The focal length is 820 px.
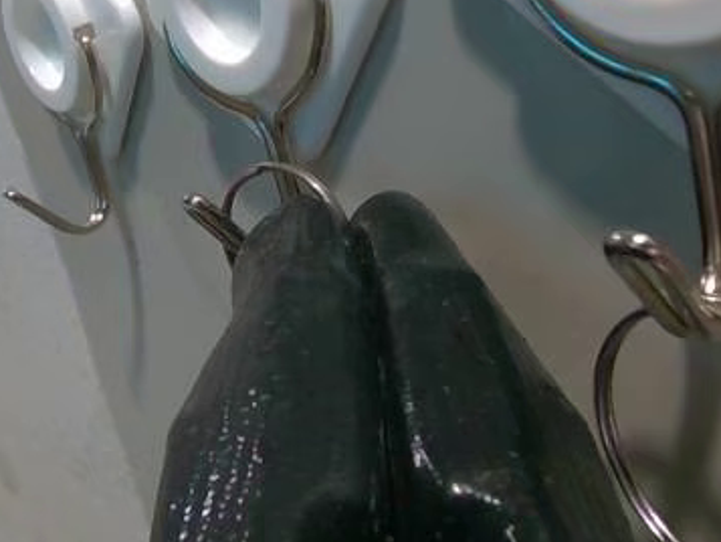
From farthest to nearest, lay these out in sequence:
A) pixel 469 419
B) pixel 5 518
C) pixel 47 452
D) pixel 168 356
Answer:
pixel 5 518 → pixel 47 452 → pixel 168 356 → pixel 469 419

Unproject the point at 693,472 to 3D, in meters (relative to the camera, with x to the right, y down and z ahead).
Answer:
(0.037, 0.022, 0.097)

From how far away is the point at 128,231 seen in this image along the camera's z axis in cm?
17.0

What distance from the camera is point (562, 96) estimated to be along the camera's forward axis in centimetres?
8.8

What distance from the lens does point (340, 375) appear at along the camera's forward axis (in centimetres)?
6.6

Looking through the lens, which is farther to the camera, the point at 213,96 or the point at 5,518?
the point at 5,518

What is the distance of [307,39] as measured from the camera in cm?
10.4

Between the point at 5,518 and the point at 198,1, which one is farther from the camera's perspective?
the point at 5,518

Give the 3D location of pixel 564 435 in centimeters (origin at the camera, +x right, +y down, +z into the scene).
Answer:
(1.6, 1.3, 6.7)

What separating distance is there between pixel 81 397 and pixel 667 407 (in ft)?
0.606

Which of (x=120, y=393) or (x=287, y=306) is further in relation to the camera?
(x=120, y=393)

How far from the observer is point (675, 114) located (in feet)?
0.252

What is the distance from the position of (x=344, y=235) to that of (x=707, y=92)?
4.0cm

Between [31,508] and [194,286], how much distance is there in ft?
0.739

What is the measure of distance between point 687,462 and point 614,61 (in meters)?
0.047

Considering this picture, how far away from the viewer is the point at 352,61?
0.342ft

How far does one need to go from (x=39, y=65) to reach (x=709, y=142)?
0.130m

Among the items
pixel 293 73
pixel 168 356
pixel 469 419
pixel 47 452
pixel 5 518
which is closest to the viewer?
pixel 469 419

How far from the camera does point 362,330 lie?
0.236 feet

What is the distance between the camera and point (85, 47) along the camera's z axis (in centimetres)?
14.1

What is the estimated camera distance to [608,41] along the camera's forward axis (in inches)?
2.99

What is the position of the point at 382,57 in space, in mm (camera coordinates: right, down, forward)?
(3, -27, 103)

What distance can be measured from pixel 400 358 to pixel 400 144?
0.148 ft
